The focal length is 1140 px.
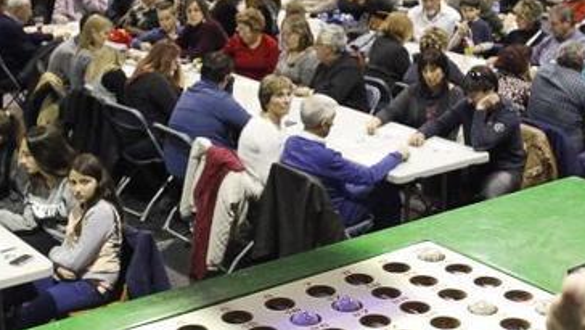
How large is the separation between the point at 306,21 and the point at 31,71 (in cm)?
211

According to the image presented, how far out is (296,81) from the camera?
24.7 ft

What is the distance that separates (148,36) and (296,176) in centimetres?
497

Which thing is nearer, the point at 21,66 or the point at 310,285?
the point at 310,285

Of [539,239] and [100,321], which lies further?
[539,239]

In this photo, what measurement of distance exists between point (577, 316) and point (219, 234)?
395 centimetres

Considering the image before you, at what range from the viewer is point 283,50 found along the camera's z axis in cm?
798

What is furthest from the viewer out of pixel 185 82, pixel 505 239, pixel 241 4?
pixel 241 4

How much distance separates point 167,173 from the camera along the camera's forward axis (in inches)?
268

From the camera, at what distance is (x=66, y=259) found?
4977 millimetres

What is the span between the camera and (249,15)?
26.6ft

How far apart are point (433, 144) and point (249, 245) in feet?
5.50

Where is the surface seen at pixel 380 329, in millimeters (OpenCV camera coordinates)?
(175, 327, 2254)

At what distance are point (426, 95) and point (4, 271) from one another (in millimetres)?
2891

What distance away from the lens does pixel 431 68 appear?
21.2ft

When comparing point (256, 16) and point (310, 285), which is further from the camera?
point (256, 16)

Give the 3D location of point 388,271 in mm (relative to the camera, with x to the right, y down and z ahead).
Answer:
(215, 238, 2538)

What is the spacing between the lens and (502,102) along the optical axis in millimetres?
6078

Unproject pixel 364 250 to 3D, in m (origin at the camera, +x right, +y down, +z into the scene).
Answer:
(0.17, 0.20, 2.65)

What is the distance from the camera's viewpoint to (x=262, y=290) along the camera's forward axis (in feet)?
8.03

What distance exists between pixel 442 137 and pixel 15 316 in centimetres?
264

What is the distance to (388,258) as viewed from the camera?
2.62m

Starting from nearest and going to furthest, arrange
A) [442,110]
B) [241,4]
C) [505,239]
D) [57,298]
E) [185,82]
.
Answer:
[505,239]
[57,298]
[442,110]
[185,82]
[241,4]
